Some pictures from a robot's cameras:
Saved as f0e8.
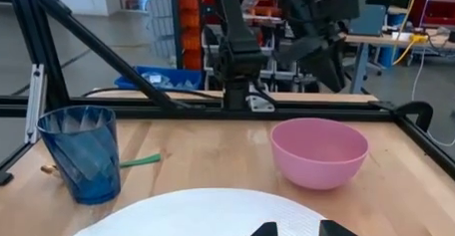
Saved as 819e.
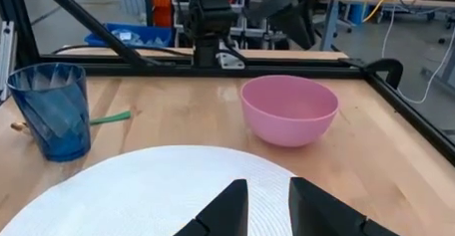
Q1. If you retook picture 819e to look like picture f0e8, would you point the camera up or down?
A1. up

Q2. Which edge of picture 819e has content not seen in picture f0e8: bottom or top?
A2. bottom

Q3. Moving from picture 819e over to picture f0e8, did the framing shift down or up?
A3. up

